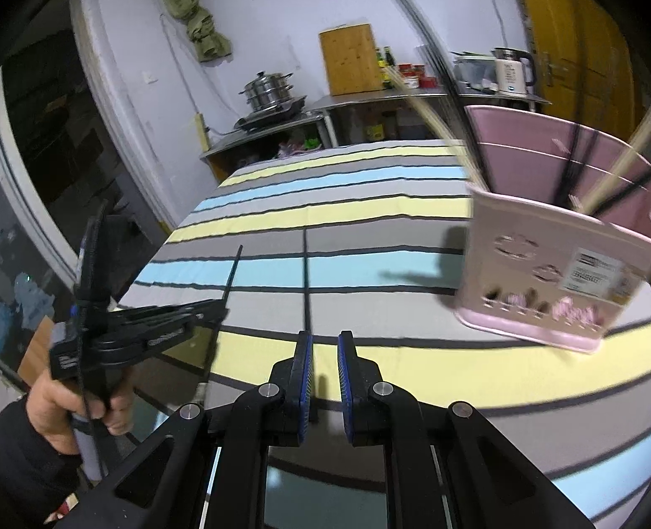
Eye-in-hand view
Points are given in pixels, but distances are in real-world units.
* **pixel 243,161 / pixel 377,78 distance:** 92.4 cm
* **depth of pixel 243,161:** 140.9 cm
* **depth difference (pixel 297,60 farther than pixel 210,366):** 99.9 cm
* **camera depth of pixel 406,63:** 107.3 cm
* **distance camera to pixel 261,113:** 112.2 cm
